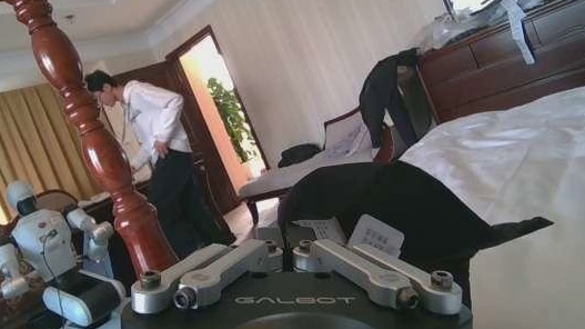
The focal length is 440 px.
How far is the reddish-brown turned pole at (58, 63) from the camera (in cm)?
89.2
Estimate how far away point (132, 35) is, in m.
5.423
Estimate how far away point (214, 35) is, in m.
4.865
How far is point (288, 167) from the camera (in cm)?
398.9
